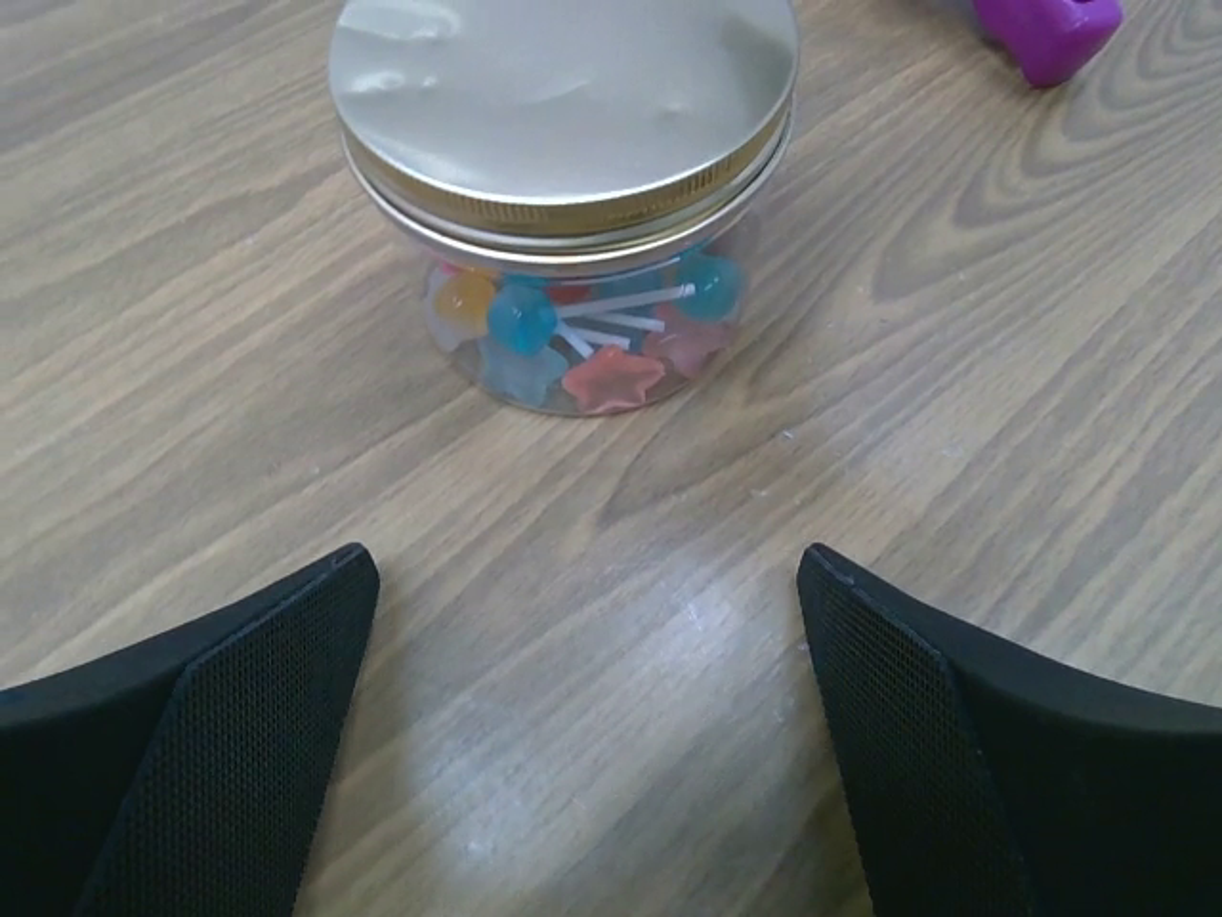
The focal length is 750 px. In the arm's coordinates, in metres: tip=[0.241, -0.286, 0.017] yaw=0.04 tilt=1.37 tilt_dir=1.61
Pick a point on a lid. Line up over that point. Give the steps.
Lid: pixel (524, 125)
Spot straight below the gripper: (585, 572)
Error right in the image ≈ -0.009 m
Error up in the image ≈ 0.050 m
Image right, in the arm's axes = (cos(yaw), sin(yaw)) = (cos(0.04), sin(0.04)) = (0.999, 0.040)
Image up, in the arm's axes = (-sin(yaw), cos(yaw)) = (-0.040, 0.999)
Move = error right * image right + error up * image up = -0.009 * (0.999, 0.040) + 0.050 * (-0.040, 0.999) = (-0.011, 0.050) m
Goal = tip + move = (0.241, -0.286) + (-0.011, 0.050) = (0.230, -0.236) m
Length of the move = sqrt((-0.011)^2 + 0.050^2) = 0.051 m
Already lined up (within 0.02 m)? 0.051 >= 0.02, so no
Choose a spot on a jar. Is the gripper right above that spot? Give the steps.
Jar: pixel (575, 151)
Spot straight below the gripper: (585, 572)
Error right in the image ≈ 0.000 m
Error up in the image ≈ 0.044 m
Image right, in the arm's axes = (cos(yaw), sin(yaw)) = (cos(0.04), sin(0.04)) = (0.999, 0.040)
Image up, in the arm's axes = (-sin(yaw), cos(yaw)) = (-0.040, 0.999)
Move = error right * image right + error up * image up = 0.000 * (0.999, 0.040) + 0.044 * (-0.040, 0.999) = (-0.002, 0.044) m
Goal = tip + move = (0.241, -0.286) + (-0.002, 0.044) = (0.239, -0.242) m
Length of the move = sqrt((-0.002)^2 + 0.044^2) = 0.044 m
Lined up (within 0.02 m)? 0.044 >= 0.02, so no
